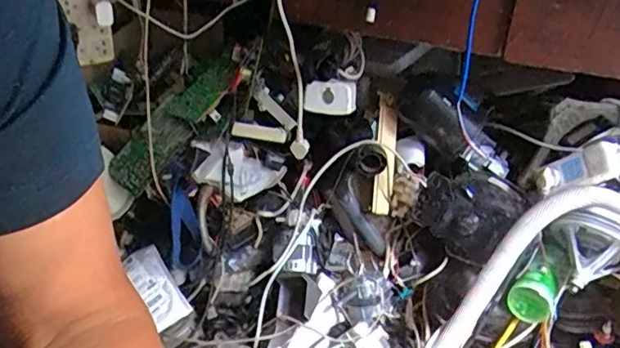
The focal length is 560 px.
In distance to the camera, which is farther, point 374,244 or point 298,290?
point 374,244

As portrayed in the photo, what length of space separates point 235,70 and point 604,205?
63.1cm

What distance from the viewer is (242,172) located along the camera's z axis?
1.043 m

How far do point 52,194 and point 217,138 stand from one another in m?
0.697

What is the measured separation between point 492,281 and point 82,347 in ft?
2.572

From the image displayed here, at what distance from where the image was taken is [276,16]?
940 millimetres

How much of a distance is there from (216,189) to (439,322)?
0.466 meters

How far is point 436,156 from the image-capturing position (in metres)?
1.033

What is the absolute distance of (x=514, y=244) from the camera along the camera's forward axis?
91.4 cm

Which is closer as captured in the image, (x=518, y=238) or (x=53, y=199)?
(x=53, y=199)

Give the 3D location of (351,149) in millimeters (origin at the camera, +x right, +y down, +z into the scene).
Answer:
(76, -44, 1022)

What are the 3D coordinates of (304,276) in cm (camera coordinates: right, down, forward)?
(-0.9, 18.0, 97.9)

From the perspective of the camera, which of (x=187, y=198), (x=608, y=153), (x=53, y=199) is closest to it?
(x=53, y=199)

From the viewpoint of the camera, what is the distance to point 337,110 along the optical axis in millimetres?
979

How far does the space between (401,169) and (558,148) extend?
270 mm

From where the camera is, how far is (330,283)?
1.034 metres

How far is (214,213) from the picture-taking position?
1052 mm

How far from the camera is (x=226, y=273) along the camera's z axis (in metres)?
1.035

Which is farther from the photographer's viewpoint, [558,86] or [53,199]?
[558,86]

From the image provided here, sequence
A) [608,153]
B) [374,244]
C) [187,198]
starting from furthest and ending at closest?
[374,244] > [187,198] > [608,153]

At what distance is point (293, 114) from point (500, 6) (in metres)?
0.372

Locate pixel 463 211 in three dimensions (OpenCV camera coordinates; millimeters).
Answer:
(268, 66, 974)

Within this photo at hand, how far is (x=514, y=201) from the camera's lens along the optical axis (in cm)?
96.9
